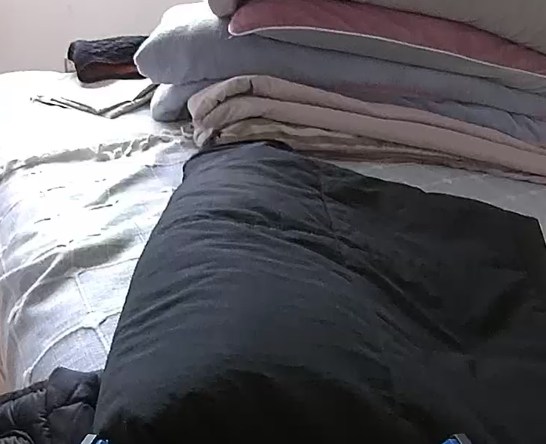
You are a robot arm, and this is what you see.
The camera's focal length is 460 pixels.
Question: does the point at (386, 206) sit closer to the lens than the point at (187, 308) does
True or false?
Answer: False

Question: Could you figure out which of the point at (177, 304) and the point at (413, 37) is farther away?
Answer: The point at (413, 37)

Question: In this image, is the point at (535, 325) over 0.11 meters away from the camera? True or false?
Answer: True

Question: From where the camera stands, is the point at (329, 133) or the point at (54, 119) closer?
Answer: The point at (329, 133)

